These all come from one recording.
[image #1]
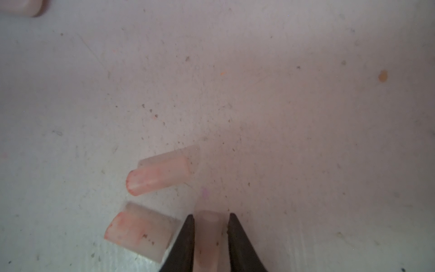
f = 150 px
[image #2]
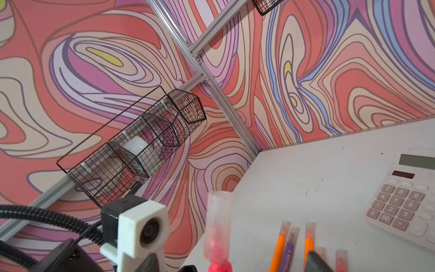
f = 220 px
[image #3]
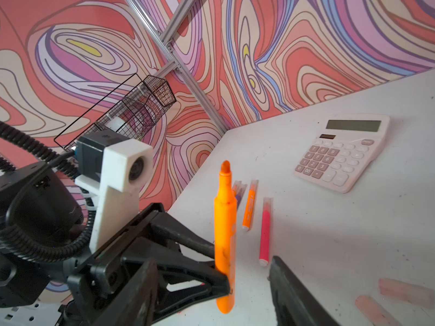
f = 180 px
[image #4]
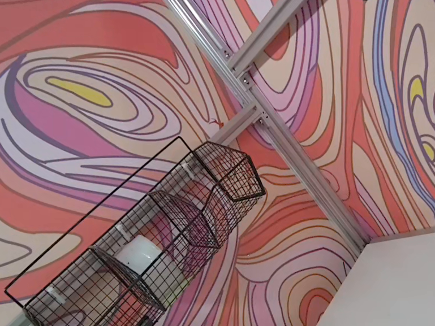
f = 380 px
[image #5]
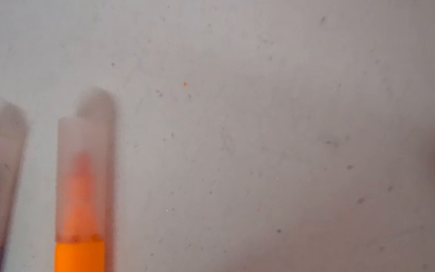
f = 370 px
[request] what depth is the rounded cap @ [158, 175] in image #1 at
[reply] 9.6 cm.
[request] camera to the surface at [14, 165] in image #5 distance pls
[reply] 12.7 cm.
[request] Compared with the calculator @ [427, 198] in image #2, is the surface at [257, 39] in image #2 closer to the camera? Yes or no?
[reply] No.
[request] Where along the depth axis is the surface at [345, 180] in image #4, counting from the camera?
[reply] 79.5 cm.
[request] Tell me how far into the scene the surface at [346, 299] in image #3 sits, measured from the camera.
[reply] 22.4 cm.
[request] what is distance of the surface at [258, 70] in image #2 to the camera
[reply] 72.1 cm.
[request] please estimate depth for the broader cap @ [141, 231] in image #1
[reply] 10.0 cm.
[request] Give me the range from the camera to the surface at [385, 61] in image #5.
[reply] 10.6 cm.
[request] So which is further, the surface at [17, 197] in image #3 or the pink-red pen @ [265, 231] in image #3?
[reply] The pink-red pen @ [265, 231] in image #3.
